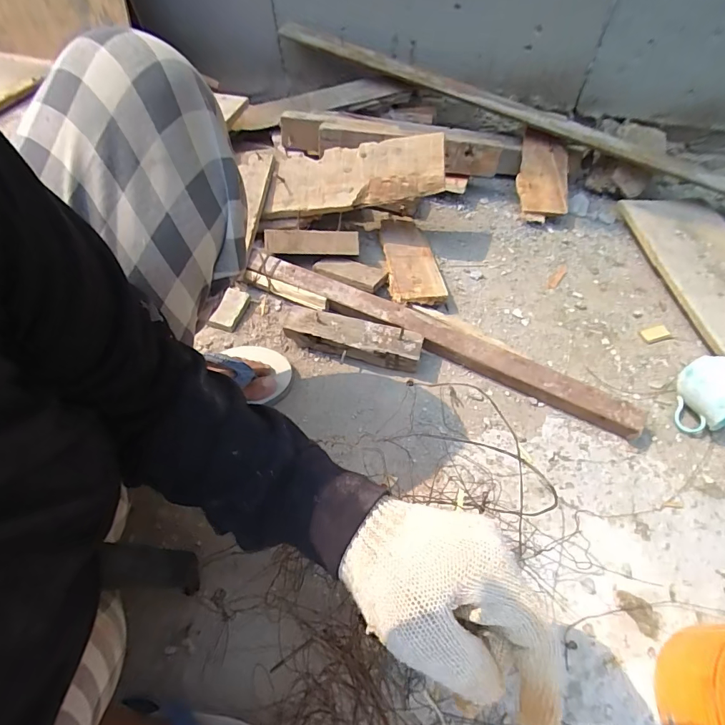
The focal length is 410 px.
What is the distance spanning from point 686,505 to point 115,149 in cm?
65.4

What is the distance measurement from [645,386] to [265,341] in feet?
1.797

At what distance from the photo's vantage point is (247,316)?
0.666m

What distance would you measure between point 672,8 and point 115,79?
0.747m

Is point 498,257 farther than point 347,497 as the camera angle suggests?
Yes

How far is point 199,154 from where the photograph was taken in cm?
29.5

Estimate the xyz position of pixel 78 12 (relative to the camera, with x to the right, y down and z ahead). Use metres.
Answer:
(-0.572, -0.704, 0.831)

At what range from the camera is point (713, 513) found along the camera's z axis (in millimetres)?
476

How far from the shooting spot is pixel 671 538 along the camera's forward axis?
1.525ft

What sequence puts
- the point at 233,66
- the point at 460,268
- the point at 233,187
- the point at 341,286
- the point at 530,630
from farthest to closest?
the point at 233,66, the point at 460,268, the point at 341,286, the point at 233,187, the point at 530,630

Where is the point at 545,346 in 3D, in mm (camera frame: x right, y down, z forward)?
(271, -24, 613)

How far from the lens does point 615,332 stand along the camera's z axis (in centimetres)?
62.0

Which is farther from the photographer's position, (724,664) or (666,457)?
(666,457)

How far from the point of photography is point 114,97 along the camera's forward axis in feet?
0.868

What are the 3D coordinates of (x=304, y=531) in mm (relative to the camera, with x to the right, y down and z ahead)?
(-33, 97, 236)

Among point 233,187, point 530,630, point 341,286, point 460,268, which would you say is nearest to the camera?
point 530,630

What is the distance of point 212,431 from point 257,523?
64 millimetres

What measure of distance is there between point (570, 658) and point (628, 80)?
33.69 inches

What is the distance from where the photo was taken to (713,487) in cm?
49.2

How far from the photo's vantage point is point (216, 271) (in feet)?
1.109

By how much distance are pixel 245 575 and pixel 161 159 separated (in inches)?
16.01

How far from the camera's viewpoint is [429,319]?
598mm

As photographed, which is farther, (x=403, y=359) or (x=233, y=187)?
(x=403, y=359)
